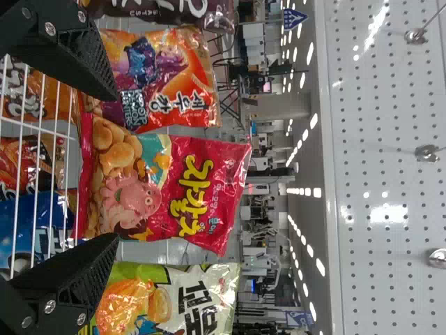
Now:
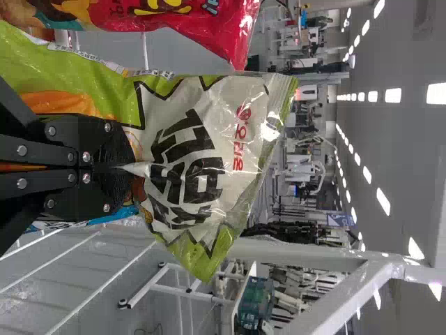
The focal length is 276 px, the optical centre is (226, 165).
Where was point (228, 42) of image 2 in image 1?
[218, 246]
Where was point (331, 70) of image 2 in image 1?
[279, 174]
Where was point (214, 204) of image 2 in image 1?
out of view
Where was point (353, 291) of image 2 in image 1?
out of view
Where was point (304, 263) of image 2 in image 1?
out of view
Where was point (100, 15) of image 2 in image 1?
[152, 238]
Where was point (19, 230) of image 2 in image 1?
on the gripper
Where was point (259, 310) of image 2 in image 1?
out of view
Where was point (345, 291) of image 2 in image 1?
out of view
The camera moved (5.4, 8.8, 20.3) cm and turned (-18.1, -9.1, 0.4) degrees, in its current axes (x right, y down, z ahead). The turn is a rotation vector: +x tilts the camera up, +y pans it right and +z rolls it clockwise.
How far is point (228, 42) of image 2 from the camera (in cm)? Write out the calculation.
Match in image 1: (218, 246)
Lens distortion: small
With the camera's turn undone = (218, 246) rotated by (18.1, 9.1, -0.4) degrees = (262, 157)
Disparity in y = 157 − 42 = 115 px
Pixels from centre = 157 − 165 = -8 px
Depth = (focal length × move down − pixels from centre × move ahead) ÷ disparity = (276 × 8.8 − (-8) × 20.3) ÷ 115 = (2428.8 − (-162.4)) ÷ 115 = 2591.2 ÷ 115 = 22.5 cm
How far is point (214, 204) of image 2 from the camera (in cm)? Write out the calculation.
Match in image 1: out of view, so can't triangulate
Depth by eye ≈ 18.8 cm
